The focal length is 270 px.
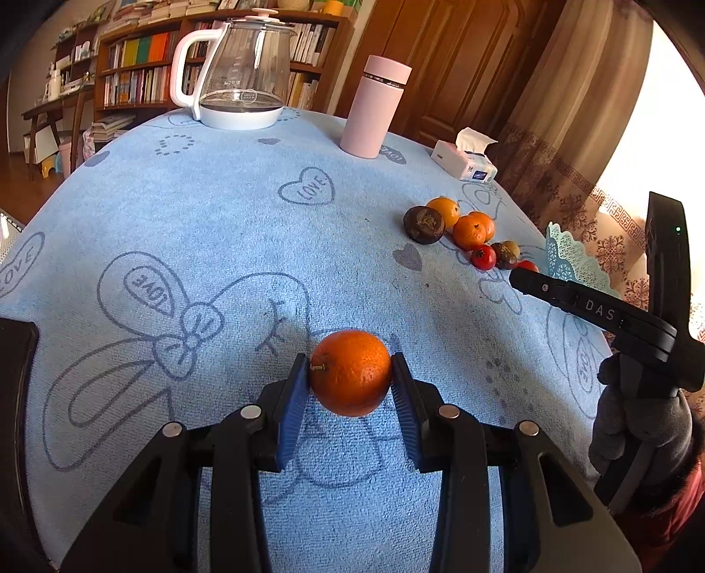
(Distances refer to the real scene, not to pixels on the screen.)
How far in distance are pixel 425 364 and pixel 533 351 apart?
13.7 cm

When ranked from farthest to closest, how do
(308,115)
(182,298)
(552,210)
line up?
(552,210) → (308,115) → (182,298)

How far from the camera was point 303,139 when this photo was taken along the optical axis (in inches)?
14.00

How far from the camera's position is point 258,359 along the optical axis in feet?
0.445

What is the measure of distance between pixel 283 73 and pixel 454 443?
49.8cm

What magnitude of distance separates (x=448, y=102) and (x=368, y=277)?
4.363 ft

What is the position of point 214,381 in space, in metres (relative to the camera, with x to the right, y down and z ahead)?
(-0.068, 0.046, 0.119)

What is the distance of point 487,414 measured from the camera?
0.154 meters

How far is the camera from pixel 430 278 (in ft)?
0.770

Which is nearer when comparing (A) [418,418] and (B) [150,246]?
(A) [418,418]

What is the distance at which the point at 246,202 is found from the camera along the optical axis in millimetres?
222

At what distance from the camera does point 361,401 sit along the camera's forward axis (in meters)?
0.103

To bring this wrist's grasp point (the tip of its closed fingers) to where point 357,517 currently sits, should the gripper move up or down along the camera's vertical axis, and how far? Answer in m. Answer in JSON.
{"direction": "down", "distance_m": 0.073}

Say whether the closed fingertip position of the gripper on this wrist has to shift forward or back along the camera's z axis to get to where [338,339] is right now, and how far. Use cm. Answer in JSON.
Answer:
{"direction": "back", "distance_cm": 1.8}

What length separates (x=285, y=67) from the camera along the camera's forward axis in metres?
0.321

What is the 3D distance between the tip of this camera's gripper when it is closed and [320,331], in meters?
0.038

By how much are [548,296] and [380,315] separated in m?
0.127

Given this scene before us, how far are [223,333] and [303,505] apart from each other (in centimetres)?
10.1

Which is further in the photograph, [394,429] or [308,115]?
[308,115]

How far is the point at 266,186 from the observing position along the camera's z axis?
24.8 cm

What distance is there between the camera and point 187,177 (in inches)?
8.51

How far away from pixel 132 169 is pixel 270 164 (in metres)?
0.161

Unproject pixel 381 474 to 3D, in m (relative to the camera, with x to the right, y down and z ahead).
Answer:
(0.016, 0.092, 0.113)

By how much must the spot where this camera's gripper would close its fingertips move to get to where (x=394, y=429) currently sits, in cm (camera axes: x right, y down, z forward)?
(2.4, 4.1, 0.1)

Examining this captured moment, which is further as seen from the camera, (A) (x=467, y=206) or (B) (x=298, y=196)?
(A) (x=467, y=206)

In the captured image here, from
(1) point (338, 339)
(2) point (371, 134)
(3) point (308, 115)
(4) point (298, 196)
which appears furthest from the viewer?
(3) point (308, 115)

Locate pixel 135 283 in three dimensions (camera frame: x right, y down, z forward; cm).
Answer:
(-13.9, -0.5, 13.4)
